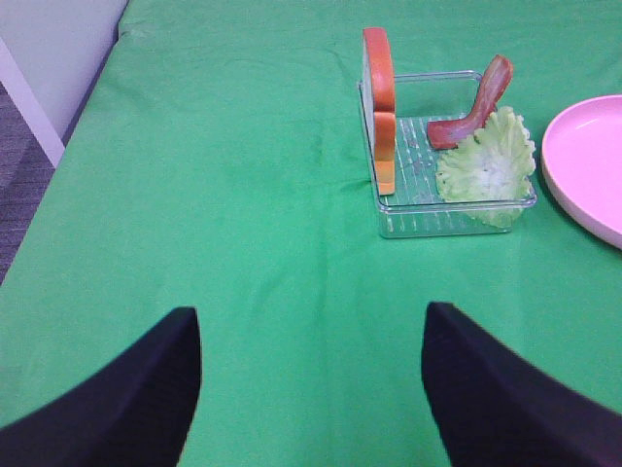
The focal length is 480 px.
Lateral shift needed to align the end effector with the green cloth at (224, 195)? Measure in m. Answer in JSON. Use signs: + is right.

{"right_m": -0.080}

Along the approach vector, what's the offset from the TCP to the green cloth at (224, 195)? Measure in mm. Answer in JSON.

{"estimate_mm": 360}

